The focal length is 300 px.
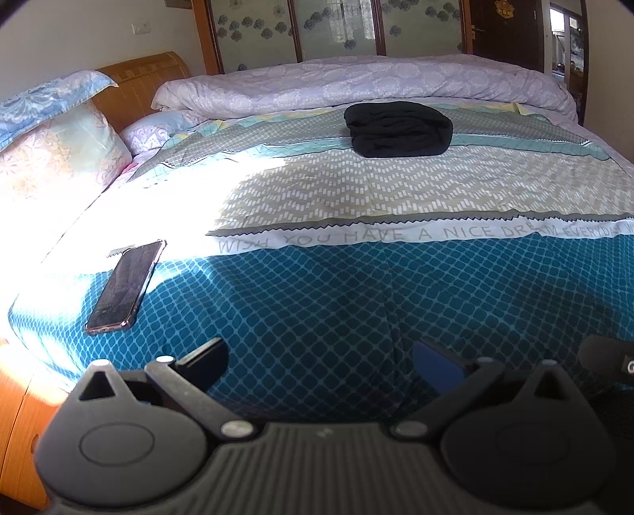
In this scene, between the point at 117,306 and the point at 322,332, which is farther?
the point at 117,306

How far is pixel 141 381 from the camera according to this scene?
0.262 ft

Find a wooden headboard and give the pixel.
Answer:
[139, 87]

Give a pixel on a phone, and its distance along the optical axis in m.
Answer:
(127, 285), 0.308 m

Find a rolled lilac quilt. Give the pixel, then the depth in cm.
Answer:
(357,85), 93.9 cm

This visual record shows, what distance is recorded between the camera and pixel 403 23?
1.483m

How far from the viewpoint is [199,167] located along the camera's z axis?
23.38 inches

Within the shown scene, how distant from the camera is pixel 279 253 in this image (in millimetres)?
318

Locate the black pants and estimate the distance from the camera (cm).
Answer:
(398,129), 48.6 cm

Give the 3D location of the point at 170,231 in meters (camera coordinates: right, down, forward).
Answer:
(-0.238, -0.063, 0.406)

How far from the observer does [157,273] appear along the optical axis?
0.325 meters

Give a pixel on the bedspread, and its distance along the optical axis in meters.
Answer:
[357, 285], 0.267 meters

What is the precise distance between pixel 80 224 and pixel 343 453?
78.3 centimetres

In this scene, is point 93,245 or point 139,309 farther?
point 93,245

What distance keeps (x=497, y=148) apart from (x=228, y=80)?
1.281 meters

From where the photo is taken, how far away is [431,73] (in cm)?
89.1

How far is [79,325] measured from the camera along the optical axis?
0.902ft

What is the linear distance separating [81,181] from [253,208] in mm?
609

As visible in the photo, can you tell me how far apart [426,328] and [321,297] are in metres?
0.094

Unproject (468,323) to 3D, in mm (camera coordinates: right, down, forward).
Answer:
(113, 40, 210)

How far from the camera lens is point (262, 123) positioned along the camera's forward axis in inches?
30.50

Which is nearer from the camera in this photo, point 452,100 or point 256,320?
point 256,320
